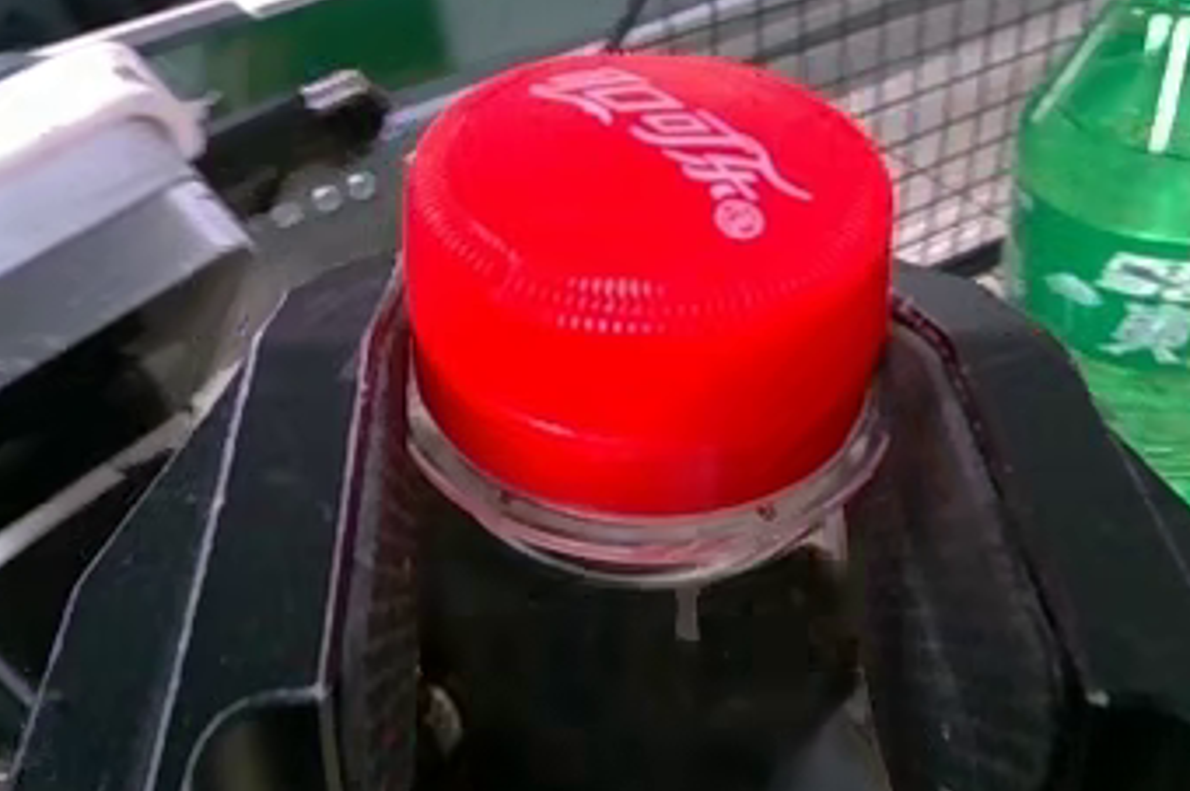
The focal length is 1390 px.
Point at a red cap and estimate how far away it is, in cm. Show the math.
Location: (642, 271)
Edge pixels: (411, 283), (890, 283)
Apparent size = 890 − 411 = 479 px
Real size ≈ 2.7 cm
Distance from the camera = focal length × real size / apparent size = 1390 × 2.7 / 479 = 7.8 cm
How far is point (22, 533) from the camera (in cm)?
14.1
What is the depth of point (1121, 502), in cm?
6.7
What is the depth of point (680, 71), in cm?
9.1
